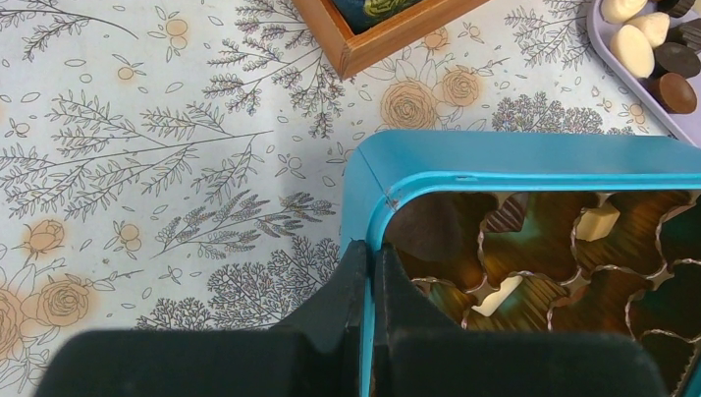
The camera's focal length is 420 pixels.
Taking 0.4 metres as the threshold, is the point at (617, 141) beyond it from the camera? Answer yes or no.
no
